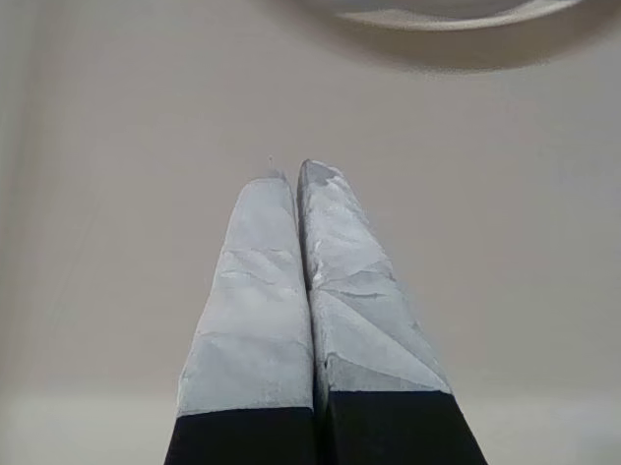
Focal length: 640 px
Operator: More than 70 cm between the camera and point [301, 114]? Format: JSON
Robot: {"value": false}
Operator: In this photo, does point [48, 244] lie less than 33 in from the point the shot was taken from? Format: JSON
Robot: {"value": true}
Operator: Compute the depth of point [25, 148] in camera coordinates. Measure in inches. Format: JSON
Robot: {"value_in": 15.8}
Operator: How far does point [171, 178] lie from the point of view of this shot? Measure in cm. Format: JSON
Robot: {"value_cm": 39.3}
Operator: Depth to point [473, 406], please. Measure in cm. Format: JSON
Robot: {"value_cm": 34.7}
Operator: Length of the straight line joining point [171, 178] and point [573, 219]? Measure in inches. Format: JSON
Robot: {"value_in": 9.3}
